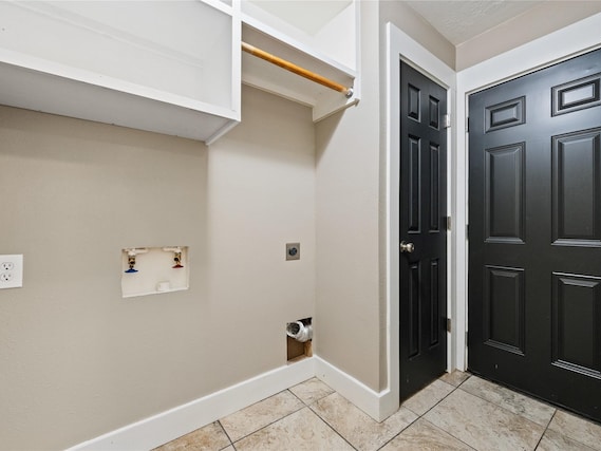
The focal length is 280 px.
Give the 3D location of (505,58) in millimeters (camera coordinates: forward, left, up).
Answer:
(1705, -1283, 1042)

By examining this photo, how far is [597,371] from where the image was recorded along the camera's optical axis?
1.41m

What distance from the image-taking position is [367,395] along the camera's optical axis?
157 cm

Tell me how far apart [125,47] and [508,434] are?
2551 millimetres

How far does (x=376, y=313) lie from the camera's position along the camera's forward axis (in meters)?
1.54

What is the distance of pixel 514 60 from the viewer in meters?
1.66

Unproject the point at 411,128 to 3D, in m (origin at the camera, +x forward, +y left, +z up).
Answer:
(1.66, -0.67, 0.58)

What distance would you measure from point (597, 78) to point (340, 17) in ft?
4.64

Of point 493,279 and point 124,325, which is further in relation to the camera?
point 493,279

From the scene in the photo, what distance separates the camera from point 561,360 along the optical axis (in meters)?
1.53

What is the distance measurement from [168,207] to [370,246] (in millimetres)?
1074

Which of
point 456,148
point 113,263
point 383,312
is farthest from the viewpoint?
point 456,148

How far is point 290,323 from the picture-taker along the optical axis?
74.2 inches

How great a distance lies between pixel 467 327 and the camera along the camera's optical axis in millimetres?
1928

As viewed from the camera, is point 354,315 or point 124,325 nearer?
point 124,325

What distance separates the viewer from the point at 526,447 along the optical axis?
4.25ft

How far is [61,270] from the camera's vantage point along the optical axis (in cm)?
121

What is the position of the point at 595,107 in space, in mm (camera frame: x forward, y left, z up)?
(1399, -1535, 615)

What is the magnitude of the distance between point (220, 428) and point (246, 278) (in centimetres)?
78

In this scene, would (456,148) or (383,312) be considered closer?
(383,312)

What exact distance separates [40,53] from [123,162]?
1.50 ft

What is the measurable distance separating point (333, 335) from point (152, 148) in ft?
4.89

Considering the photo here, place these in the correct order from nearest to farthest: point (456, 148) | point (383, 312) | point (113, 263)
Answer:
1. point (113, 263)
2. point (383, 312)
3. point (456, 148)
